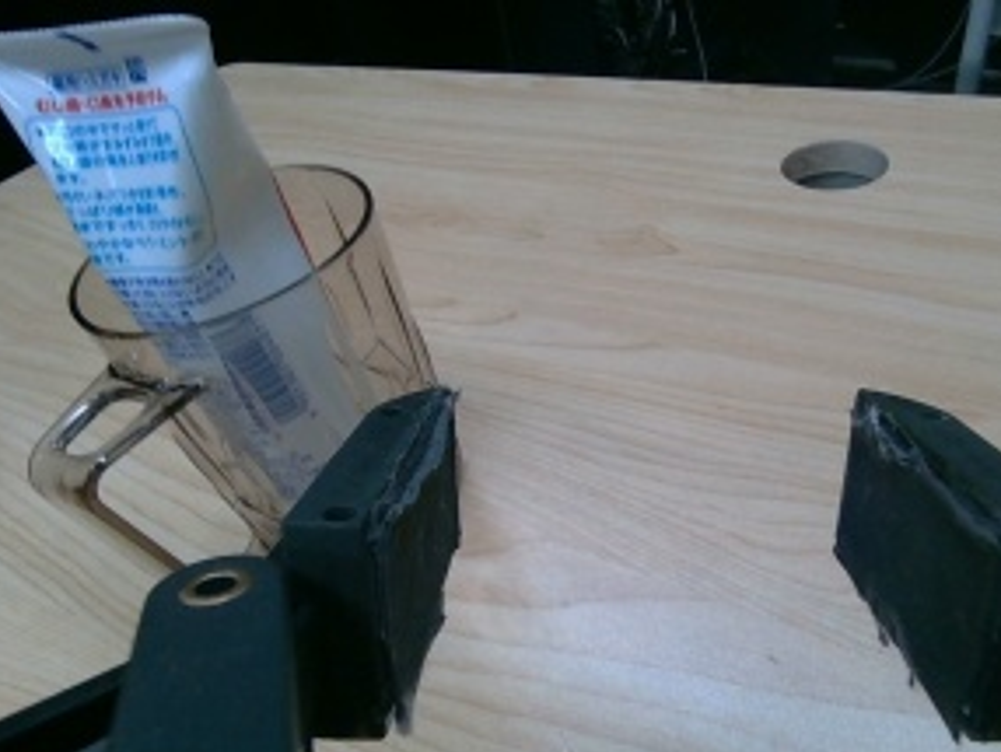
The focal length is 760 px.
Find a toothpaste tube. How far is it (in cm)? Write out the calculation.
Location: (110, 92)
Opposite edges: (109, 279), (269, 173)
Apparent size = sqrt((269 - 109)^2 + (279 - 173)^2) = 192 px
Actual size ≈ 4.3 cm
Distance from the camera = focal length * actual size / apparent size = 760 * 4.3 / 192 = 17.0 cm
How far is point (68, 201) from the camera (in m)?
0.164
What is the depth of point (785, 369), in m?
0.270
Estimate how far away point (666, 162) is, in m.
0.395
